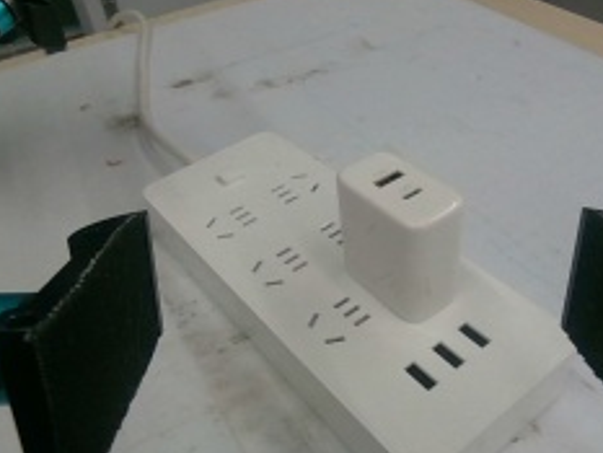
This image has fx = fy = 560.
Range to the strip, in inches?
7.7 inches

Range to the charger, in inches?
7.9 inches

What width must the gripper clear to close on the charger, in inches?
1.8 inches

